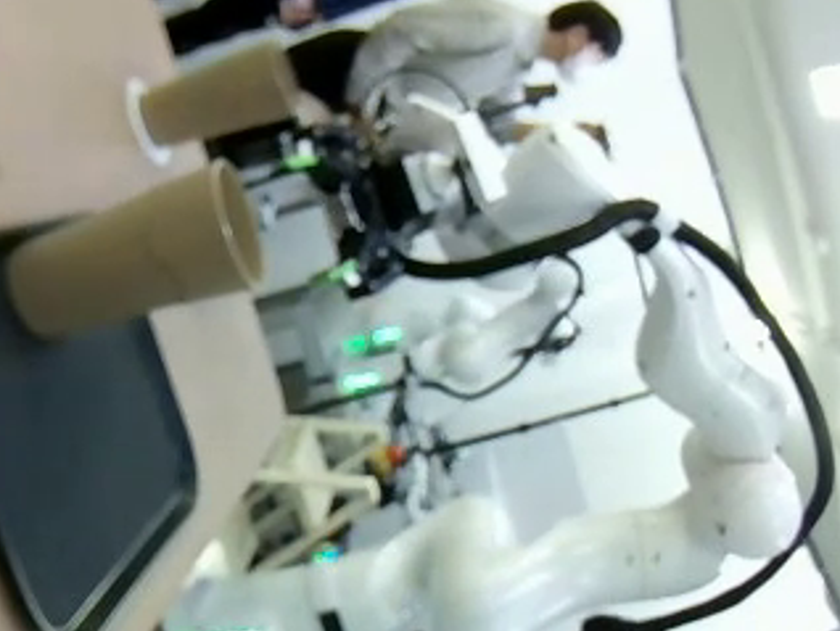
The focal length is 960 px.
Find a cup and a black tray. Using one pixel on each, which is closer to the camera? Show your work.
Cup: pixel (241, 93), depth ≈ 91.9 cm
Black tray: pixel (64, 431), depth ≈ 65.3 cm
Depths: 65.3 < 91.9
Answer: black tray
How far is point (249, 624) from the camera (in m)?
1.11
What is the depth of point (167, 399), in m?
0.84
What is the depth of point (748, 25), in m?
3.56
